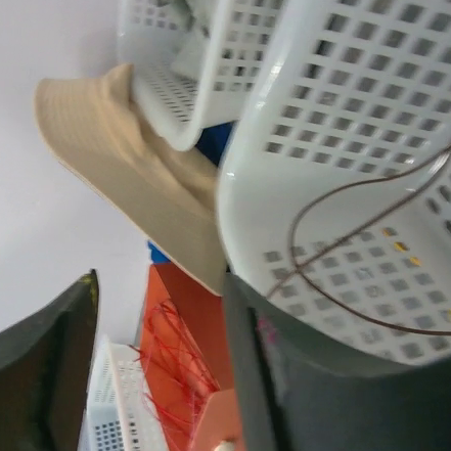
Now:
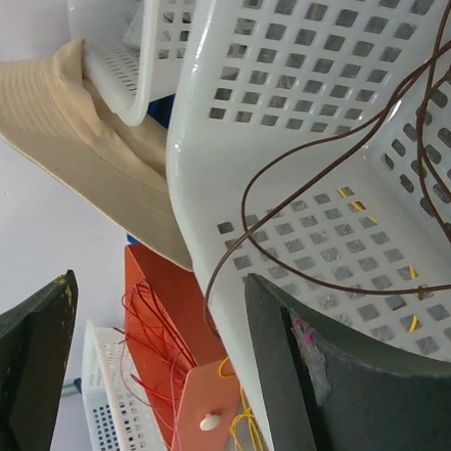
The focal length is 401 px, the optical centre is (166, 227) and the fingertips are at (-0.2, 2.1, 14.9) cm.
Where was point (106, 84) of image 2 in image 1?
[153, 108]
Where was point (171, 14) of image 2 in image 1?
[228, 50]
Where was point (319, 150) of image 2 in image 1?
[367, 190]
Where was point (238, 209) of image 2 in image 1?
[285, 239]
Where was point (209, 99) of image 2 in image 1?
[268, 134]
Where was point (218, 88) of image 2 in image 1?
[277, 124]
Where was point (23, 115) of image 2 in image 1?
[70, 130]
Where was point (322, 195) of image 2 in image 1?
[367, 233]
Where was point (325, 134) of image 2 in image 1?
[374, 175]
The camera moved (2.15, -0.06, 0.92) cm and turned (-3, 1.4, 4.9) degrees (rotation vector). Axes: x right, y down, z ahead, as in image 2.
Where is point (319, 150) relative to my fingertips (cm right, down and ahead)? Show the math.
Match in image 1: (367, 190)
Lens distortion: small
Without the rotation = (367, 190) rotated by (3, -1.4, -4.9) degrees = (352, 153)
Shift in x = 352 − 319 = 33 px
Pixels from centre = 352 − 166 = 186 px
Depth = (focal length × move right − pixels from centre × move ahead) ÷ shift = (401 × 2.15 − 186 × 0.92) ÷ 33 = (862.15 − 171.12) ÷ 33 = 691.03 ÷ 33 = 20.9 cm
Right of the camera = (x − centre x) × depth ÷ focal length = (319 − 166) × 20.9 ÷ 401 = 8.0 cm
Down from the camera = (y − centre y) × depth ÷ focal length = (150 − 227) × 20.9 ÷ 401 = -4.0 cm
From the fingertips = (right, down, depth) − fingertips = (8.0, -4.0, 20.9) − (-0.2, 2.1, 14.9) = (8.2, -6.1, 6.0) cm
Between the fingers? no
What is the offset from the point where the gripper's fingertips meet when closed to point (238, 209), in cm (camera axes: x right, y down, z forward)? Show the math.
Match in image 1: (285, 239)
Lens distortion: small
Without the rotation = (285, 239) rotated by (3, -1.4, -4.9) degrees = (274, 208)
Shift in x = 274 − 238 = 36 px
Pixels from centre = 274 − 166 = 108 px
Depth = (focal length × move right − pixels from centre × move ahead) ÷ shift = (401 × 2.15 − 108 × 0.92) ÷ 36 = (862.15 − 99.36) ÷ 36 = 762.79 ÷ 36 = 21.2 cm
Right of the camera = (x − centre x) × depth ÷ focal length = (238 − 166) × 21.2 ÷ 401 = 3.8 cm
Down from the camera = (y − centre y) × depth ÷ focal length = (209 − 227) × 21.2 ÷ 401 = -1.0 cm
From the fingertips = (right, down, depth) − fingertips = (3.8, -1.0, 21.2) − (-0.2, 2.1, 14.9) = (4.0, -3.1, 6.3) cm
Between the fingers? no
